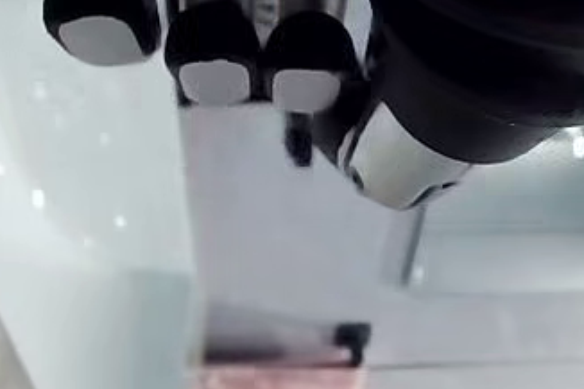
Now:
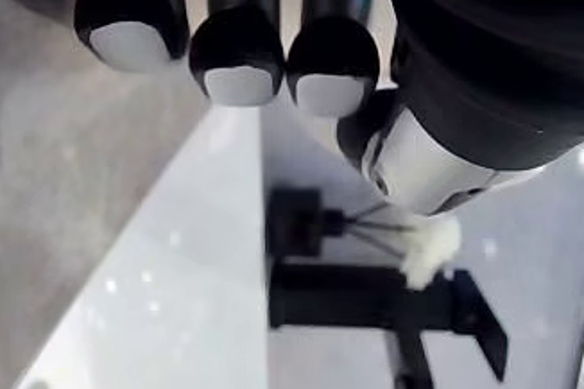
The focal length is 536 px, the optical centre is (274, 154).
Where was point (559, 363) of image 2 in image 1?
hidden
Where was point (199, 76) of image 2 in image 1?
on the gripper
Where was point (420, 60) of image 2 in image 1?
on the gripper
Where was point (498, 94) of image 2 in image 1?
on the gripper
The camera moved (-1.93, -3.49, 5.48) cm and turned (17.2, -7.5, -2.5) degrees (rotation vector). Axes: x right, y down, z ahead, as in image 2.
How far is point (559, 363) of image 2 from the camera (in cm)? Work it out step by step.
Same point in image 1: hidden, so can't triangulate
Depth ≈ 47.0 cm
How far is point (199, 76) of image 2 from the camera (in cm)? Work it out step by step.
Same point in image 1: it moves with the camera, so can't triangulate
Depth ≈ 11.0 cm
